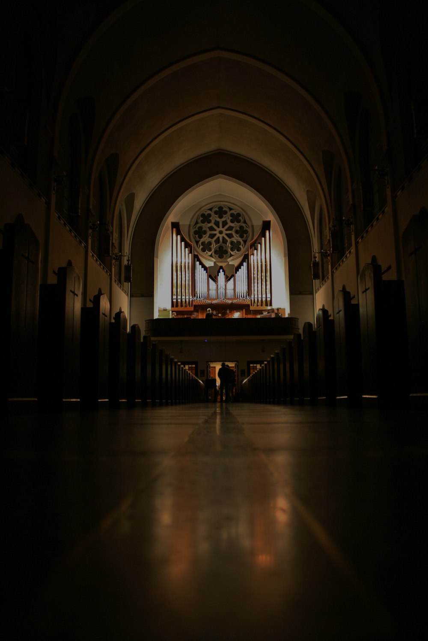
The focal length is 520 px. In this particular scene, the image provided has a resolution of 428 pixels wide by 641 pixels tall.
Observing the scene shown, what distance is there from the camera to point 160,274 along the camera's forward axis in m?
21.8

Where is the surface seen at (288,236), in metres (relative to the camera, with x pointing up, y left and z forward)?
(3.32, -2.93, 20.20)

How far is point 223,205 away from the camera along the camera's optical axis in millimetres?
23188

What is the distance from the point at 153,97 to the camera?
15492 millimetres

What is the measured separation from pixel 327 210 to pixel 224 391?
35.8ft

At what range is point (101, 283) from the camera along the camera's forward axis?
15.9 meters

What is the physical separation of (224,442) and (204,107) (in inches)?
700

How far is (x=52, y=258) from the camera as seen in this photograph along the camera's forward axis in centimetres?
1121

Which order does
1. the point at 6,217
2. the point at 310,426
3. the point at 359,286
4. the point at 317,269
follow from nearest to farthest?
1. the point at 310,426
2. the point at 359,286
3. the point at 6,217
4. the point at 317,269

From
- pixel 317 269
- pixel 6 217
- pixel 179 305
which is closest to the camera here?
pixel 6 217

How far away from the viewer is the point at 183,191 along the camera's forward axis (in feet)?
67.9

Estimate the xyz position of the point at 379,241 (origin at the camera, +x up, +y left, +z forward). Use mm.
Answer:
(1831, -3826, 11883)

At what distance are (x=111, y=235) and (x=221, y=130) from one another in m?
6.44

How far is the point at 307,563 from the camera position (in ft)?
0.81

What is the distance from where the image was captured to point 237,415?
339cm

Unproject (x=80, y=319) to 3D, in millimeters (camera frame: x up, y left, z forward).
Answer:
(7, 1528, 5902)

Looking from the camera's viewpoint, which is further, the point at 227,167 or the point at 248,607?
the point at 227,167

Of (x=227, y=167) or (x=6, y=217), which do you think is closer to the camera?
(x=6, y=217)

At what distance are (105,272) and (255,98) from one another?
24.2 ft

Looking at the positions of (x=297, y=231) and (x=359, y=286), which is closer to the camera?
(x=359, y=286)

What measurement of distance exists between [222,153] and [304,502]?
70.5 feet

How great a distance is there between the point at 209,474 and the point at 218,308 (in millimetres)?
20861

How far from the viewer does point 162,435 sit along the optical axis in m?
1.36
